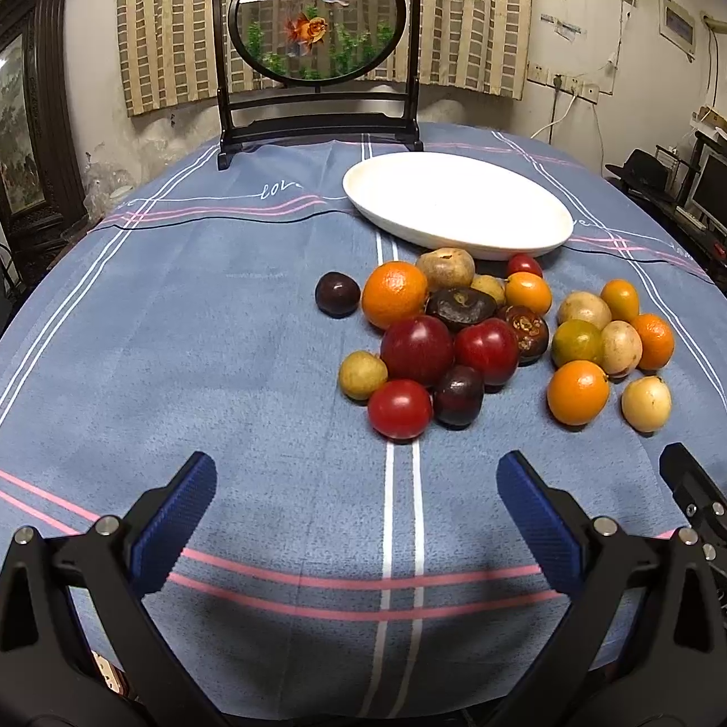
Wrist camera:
**Which side should I shove the blue cloth at pixel (160, 345) from, left or right, so it slides out of the frame across the closer side edge?
A: right
B: left**
A

**To help a person at the camera spot the red tomato at pixel (521, 261), should I tell them it's right or left of the glossy red fruit at pixel (400, 407)?
A: left
B: right**
B

**Treated as a south-up map, would the glossy red fruit at pixel (400, 407) lie to the north of the red tomato at pixel (521, 261)?
A: yes
B: no**
A

**If the items were listed from top to bottom as they appear in the image, would the glossy red fruit at pixel (400, 407) come after the red tomato at pixel (521, 261)?
A: no
B: yes**
B

**If someone wrongly assumed the glossy red fruit at pixel (400, 407) and the red tomato at pixel (521, 261) were equally far from the camera, would they overestimate or underestimate how big the glossy red fruit at pixel (400, 407) is compared with the red tomato at pixel (521, 261)?
A: overestimate
B: underestimate**
A

**Does `assert z(the red tomato at pixel (521, 261)) <= z(the glossy red fruit at pixel (400, 407))` pass, with z the distance along the camera's optical axis?
A: yes
B: no**
B

